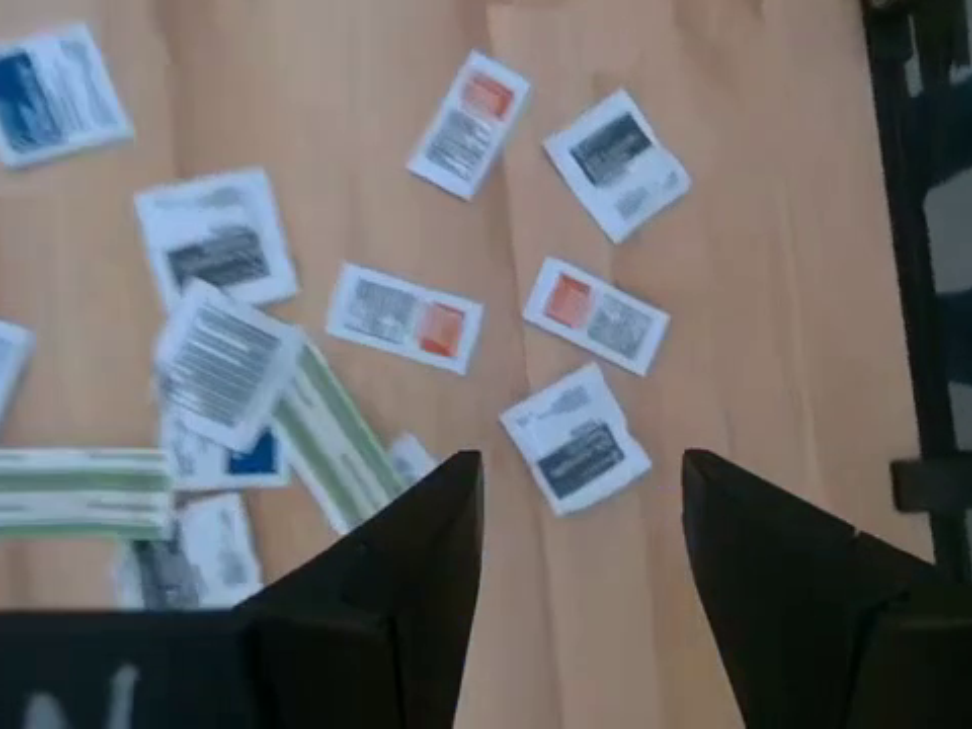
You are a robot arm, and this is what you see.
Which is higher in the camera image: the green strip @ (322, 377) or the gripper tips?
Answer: the green strip @ (322, 377)
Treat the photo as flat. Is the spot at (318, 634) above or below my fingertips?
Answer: below
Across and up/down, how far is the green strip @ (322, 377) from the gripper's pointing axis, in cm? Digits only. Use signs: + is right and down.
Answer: [-9.6, 4.1]
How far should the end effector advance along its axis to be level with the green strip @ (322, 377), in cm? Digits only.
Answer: 15.9
